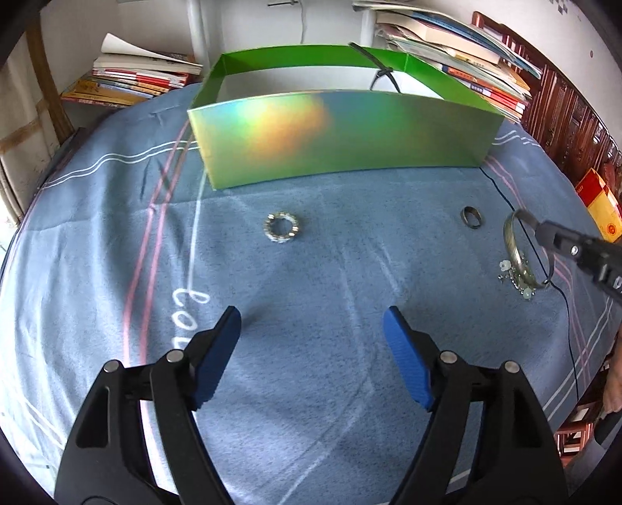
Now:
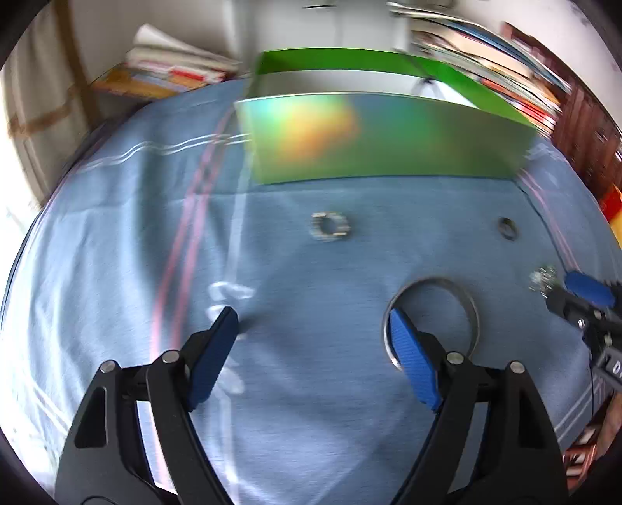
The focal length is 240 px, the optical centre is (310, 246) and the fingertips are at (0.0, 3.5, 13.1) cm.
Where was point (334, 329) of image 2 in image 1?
[288, 329]
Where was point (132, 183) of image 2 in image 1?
[100, 196]
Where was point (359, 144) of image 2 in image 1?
[317, 142]
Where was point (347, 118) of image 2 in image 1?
[306, 117]
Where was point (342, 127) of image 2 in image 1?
[300, 127]
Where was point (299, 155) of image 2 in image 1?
[255, 158]
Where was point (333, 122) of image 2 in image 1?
[291, 122]
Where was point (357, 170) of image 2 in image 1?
[313, 168]
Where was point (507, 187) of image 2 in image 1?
[472, 175]
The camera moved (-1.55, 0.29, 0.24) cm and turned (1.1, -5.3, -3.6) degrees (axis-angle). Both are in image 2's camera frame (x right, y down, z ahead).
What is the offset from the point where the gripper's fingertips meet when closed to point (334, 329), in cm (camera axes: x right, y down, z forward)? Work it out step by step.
In image 1: (288, 329)
Lens distortion: small
With the camera's turn undone = (288, 329) rotated by (-1.1, 5.3, 3.6) degrees = (305, 333)
Disparity in x = 305 - 334 = -29 px
Pixels from centre = 305 - 310 = -5 px
Depth = (focal length · move right - pixels from centre · move ahead) / disparity = (240 · (-1.55) - (-5) · 0.24) / (-29) = (-372 - (-1.2)) / (-29) = -370.8 / (-29) = 12.8 cm
Right of the camera ≈ 1.3 cm
Down from the camera ≈ 4.6 cm
Offset = (right, down, depth) - fingertips = (1.3, 4.6, 12.8) - (0.0, 3.5, 13.1) = (1.3, 1.1, -0.3) cm
Between the fingers? maybe
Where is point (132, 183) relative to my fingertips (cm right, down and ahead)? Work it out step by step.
In image 1: (100, 196)
Lens distortion: too large to triangulate
Estimated depth ≈ 18.7 cm
Right of the camera ≈ -18.0 cm
Down from the camera ≈ -6.4 cm
Offset = (right, down, depth) - fingertips = (-18.0, -6.4, 18.7) - (0.0, 3.5, 13.1) = (-18.0, -9.9, 5.6) cm
Between the fingers? no
